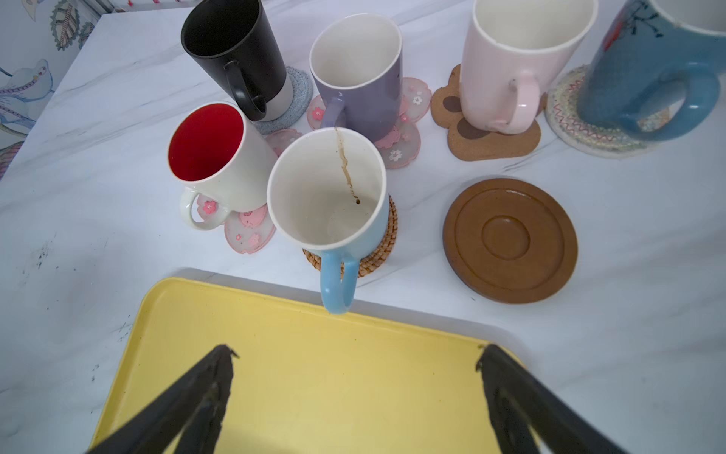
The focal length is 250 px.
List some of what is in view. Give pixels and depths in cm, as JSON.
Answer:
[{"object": "bare wooden disc", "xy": [511, 239], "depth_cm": 23.4}, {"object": "blue mug", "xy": [629, 62], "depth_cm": 18.7}]

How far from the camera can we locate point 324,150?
0.648 feet

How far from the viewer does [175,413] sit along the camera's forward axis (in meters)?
0.067

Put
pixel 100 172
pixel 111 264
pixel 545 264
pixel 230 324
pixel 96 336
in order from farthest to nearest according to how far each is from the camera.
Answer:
pixel 100 172, pixel 111 264, pixel 96 336, pixel 230 324, pixel 545 264

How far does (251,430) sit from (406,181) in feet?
0.879

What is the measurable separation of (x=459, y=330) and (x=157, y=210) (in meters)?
0.379

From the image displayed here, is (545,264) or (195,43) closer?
(545,264)

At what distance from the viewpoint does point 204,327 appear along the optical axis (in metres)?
0.267

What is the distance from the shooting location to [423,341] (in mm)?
224

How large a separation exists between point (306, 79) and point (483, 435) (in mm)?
400

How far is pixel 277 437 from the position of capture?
8.81 inches

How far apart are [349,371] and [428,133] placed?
24.4 cm

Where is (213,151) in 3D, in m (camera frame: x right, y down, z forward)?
(-0.153, -0.064, 0.279)

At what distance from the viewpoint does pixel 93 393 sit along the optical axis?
0.271 metres

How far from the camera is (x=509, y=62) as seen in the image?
0.180m

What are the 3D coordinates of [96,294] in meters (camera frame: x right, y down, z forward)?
(-0.313, 0.092, 0.310)

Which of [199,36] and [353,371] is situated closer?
[353,371]

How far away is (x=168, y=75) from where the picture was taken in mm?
415
